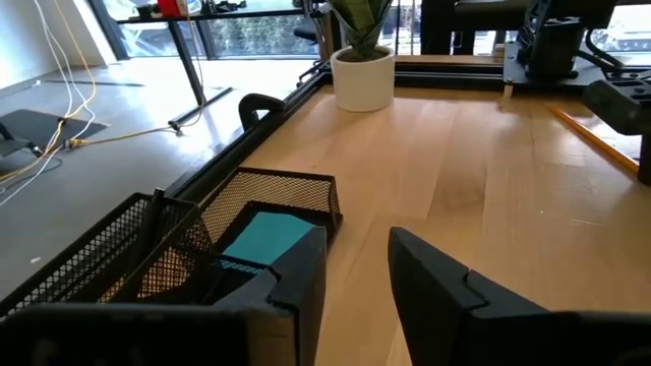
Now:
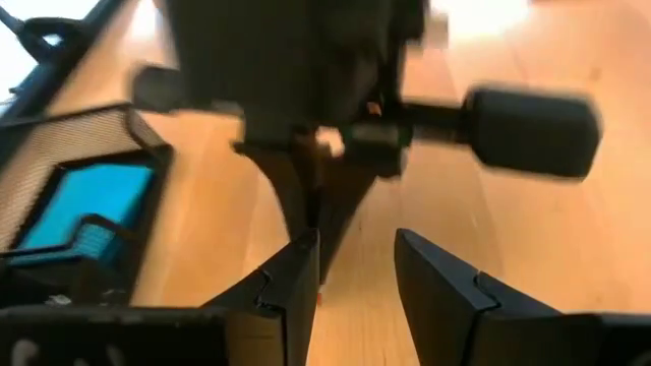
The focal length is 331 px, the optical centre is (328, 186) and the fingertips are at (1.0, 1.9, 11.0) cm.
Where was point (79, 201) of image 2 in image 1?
[262, 235]
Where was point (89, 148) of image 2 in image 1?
[280, 198]
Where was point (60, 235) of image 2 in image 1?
[244, 254]
